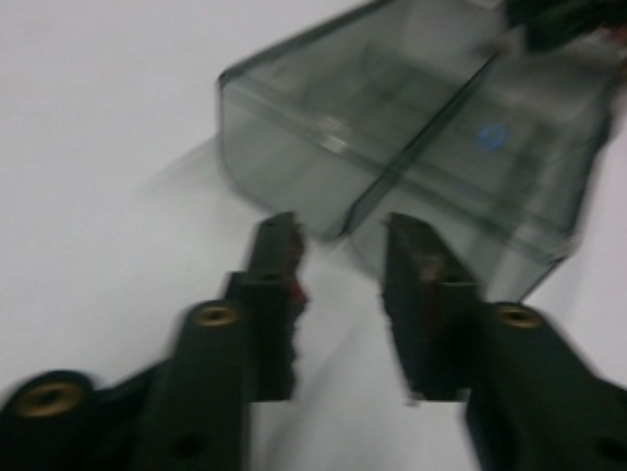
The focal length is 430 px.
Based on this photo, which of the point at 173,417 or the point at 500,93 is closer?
the point at 173,417

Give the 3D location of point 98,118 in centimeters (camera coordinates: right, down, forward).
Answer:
(-10.2, -5.5, 19.8)

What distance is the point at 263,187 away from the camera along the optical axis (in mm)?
169

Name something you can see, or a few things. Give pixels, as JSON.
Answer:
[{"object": "clear compartment box", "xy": [394, 138]}]

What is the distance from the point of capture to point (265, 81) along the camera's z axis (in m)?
0.170

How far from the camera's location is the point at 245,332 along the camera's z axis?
0.227 feet

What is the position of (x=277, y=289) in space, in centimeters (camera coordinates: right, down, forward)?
(-0.7, 1.0, 7.7)

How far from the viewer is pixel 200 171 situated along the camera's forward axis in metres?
0.185

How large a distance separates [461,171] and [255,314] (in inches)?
6.53

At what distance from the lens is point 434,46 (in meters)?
0.274

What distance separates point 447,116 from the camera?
0.715 feet

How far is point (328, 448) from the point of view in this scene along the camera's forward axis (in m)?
0.118

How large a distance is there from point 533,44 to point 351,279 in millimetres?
194

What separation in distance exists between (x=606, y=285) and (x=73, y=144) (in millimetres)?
236

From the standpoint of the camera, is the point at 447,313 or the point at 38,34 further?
the point at 38,34

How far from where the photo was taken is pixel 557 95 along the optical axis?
25.7cm

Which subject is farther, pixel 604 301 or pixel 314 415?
pixel 604 301

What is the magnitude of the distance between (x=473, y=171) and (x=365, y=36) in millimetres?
93
